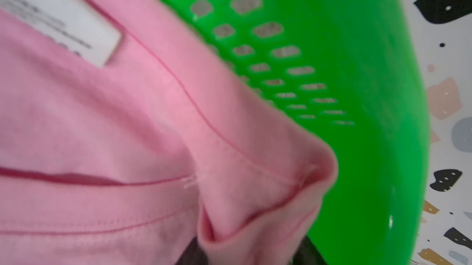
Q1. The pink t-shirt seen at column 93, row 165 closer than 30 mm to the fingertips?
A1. no

